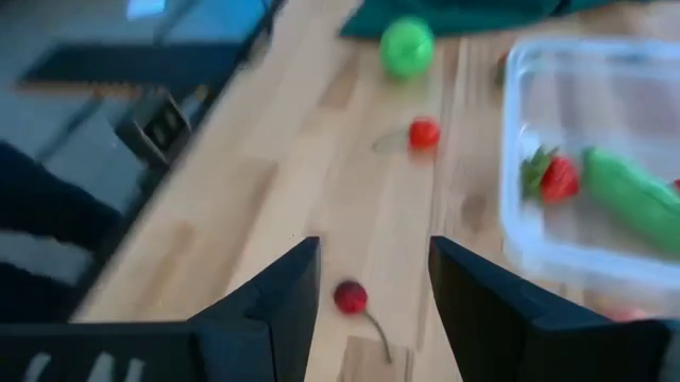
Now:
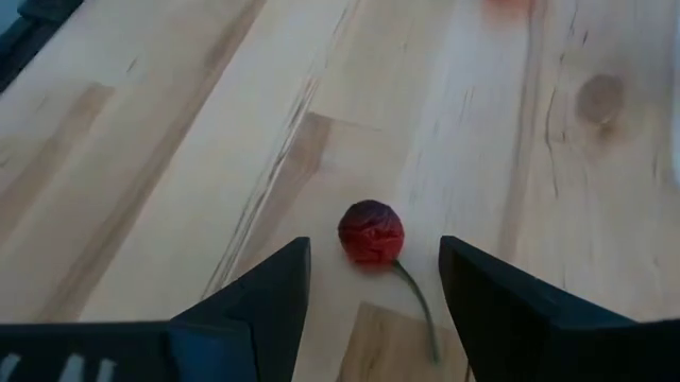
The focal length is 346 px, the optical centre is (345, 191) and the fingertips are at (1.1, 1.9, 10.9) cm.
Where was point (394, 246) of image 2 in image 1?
[363, 303]
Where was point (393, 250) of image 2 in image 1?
[363, 306]
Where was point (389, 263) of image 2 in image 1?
[361, 312]
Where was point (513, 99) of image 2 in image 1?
[425, 213]
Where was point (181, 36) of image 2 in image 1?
[233, 189]
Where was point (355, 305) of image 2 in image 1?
[345, 337]
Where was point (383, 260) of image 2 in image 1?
[358, 311]
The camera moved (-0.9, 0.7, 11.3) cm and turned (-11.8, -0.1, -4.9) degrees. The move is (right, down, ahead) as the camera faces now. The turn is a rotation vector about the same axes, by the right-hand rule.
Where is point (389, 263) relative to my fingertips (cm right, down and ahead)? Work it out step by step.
In image 1: (361, 312)
Lens distortion: small
Corrected for the turn = (361, 312) rotated by (11.8, 0.1, 4.9) degrees = (354, 237)
Parallax in x = 354 - 389 = -35 px
Pixels from centre = 354 - 345 = 9 px
Depth = (focal length * move right - pixels from centre * move ahead) / parallax = (346 * (-0.9) - 9 * 11.3) / (-35) = (-311.4 - 101.7) / (-35) = -413.1 / (-35) = 11.8 cm
Right of the camera = (x - centre x) * depth / focal length = (389 - 345) * 11.8 / 346 = 1.5 cm
Down from the camera = (y - centre y) * depth / focal length = (263 - 191) * 11.8 / 346 = 2.5 cm
Offset = (right, down, depth) - fingertips = (1.5, 2.5, 11.8) - (1.1, 1.9, 10.9) = (0.4, 0.6, 0.9) cm
If I closed now, would that point be between the fingertips? maybe
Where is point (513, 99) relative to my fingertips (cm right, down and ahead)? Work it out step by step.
In image 1: (425, 213)
Lens distortion: small
Corrected for the turn = (425, 213) rotated by (11.8, 0.1, 4.9) degrees = (427, 148)
Parallax in x = 427 - 513 = -86 px
Pixels from centre = 427 - 345 = 82 px
Depth = (focal length * move right - pixels from centre * move ahead) / parallax = (346 * (-0.9) - 82 * 11.3) / (-86) = (-311.4 - 926.6) / (-86) = -1238 / (-86) = 14.4 cm
Right of the camera = (x - centre x) * depth / focal length = (513 - 345) * 14.4 / 346 = 7.0 cm
Down from the camera = (y - centre y) * depth / focal length = (99 - 191) * 14.4 / 346 = -3.8 cm
Offset = (right, down, depth) - fingertips = (7.0, -3.8, 14.4) - (1.1, 1.9, 10.9) = (5.9, -5.7, 3.5) cm
If I closed now, would that point be between the fingertips? no
